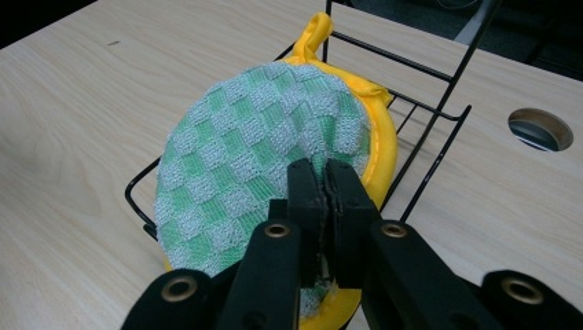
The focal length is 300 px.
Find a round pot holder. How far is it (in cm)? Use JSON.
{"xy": [296, 110], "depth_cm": 12.2}
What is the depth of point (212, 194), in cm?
13.2
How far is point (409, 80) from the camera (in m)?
0.301
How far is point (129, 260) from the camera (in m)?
0.211
